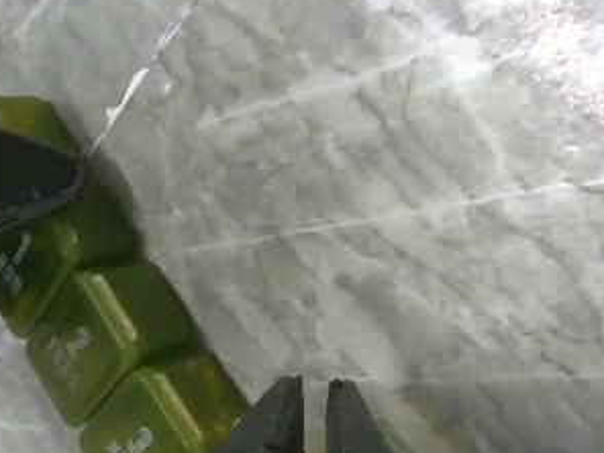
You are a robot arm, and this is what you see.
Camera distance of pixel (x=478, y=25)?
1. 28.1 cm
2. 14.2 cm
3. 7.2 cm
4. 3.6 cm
2.
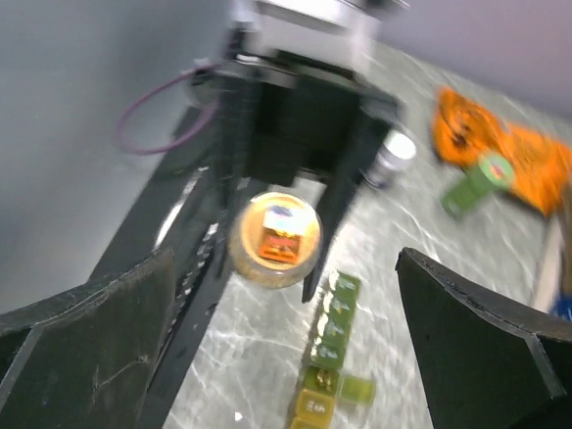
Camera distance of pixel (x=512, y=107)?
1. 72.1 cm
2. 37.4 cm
1.
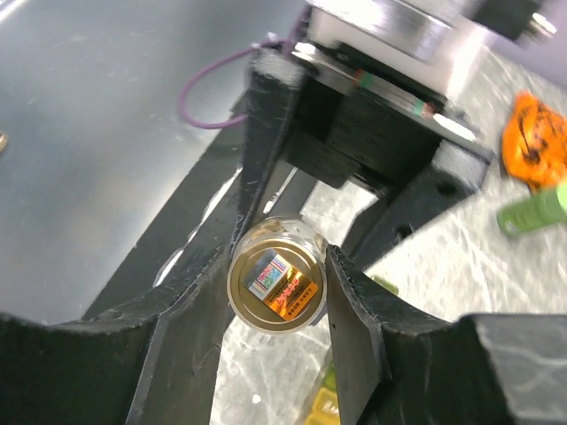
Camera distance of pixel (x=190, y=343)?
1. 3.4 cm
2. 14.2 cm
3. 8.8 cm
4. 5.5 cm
3.
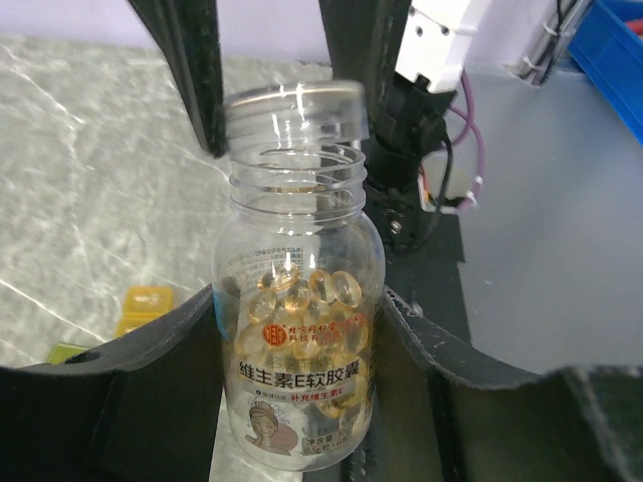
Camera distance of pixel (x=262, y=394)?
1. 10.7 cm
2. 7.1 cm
1.
